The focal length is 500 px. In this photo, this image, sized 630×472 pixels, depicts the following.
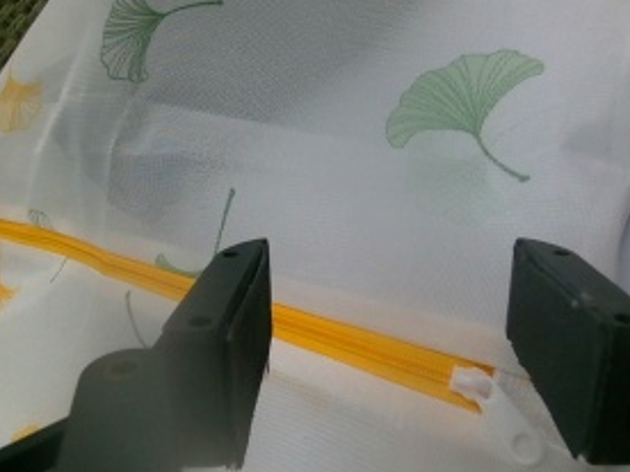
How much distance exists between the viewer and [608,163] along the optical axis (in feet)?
0.482

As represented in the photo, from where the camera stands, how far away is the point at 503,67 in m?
0.184

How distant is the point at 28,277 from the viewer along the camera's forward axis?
293 mm

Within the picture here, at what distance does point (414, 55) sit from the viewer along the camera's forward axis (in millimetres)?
212

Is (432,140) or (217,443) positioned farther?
(432,140)

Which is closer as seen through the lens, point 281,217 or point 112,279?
point 281,217

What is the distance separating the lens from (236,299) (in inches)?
3.38

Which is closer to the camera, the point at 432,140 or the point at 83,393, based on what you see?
the point at 83,393

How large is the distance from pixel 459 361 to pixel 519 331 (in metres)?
0.038

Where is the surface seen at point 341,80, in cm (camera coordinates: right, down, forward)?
(1.3, -7.2, 23.3)

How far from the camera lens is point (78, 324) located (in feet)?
0.842

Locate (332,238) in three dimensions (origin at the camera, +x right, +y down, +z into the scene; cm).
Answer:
(0.7, 0.1, 19.3)

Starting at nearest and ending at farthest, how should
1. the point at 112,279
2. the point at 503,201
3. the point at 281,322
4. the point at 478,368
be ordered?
the point at 478,368 < the point at 503,201 < the point at 281,322 < the point at 112,279

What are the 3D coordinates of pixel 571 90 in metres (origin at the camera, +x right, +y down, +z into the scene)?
(0.088, -0.050, 0.165)

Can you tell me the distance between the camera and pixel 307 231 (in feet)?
0.664

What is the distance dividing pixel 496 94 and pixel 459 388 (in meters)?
0.110

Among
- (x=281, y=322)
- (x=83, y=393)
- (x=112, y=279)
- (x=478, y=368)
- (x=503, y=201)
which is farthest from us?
(x=112, y=279)

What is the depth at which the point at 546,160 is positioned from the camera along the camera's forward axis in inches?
6.24

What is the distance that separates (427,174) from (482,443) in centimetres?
9.8

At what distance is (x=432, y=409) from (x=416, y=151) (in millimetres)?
97

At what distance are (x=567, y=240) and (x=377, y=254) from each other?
0.066 meters

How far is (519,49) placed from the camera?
18.4cm

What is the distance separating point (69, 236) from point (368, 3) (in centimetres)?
20.2
